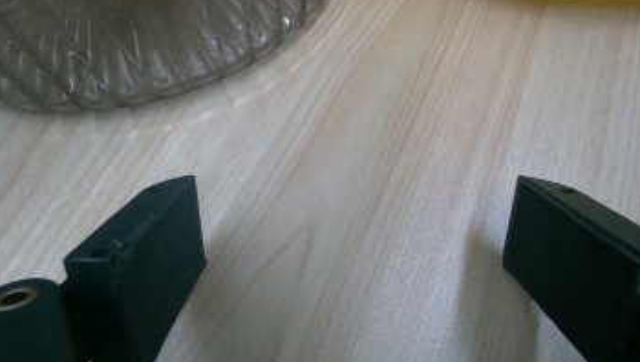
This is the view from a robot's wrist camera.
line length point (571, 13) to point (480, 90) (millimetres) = 54
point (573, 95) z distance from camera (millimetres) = 127
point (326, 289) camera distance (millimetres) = 98
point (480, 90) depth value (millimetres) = 128
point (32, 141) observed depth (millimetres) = 119
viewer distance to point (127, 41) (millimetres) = 110
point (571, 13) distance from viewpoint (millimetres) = 145
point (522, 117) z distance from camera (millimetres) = 123
